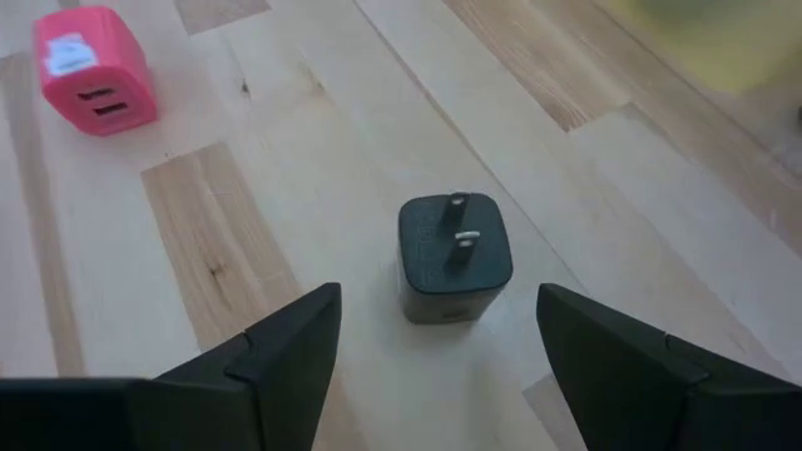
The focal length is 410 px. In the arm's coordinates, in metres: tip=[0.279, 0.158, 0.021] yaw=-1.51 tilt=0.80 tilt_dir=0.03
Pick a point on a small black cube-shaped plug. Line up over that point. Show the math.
Small black cube-shaped plug: pixel (456, 256)
Going straight down, the gripper lands at: (437, 305)
Gap right in the image ≈ 0.005 m
Gap up in the image ≈ 0.011 m
Image right, in the arm's axes = (cos(yaw), sin(yaw)) = (cos(-1.51), sin(-1.51)) = (0.061, -0.998)
Image up, in the arm's axes = (-sin(yaw), cos(yaw)) = (0.998, 0.061)
Move = gap right × image right + gap up × image up = 0.005 × (0.061, -0.998) + 0.011 × (0.998, 0.061) = (0.011, -0.004) m
Goal = tip + move = (0.279, 0.158) + (0.011, -0.004) = (0.290, 0.154) m
Distance to move = √(0.011² + (-0.004)²) = 0.012 m
Lined up already (within 0.02 m)? 0.012 < 0.02, so yes
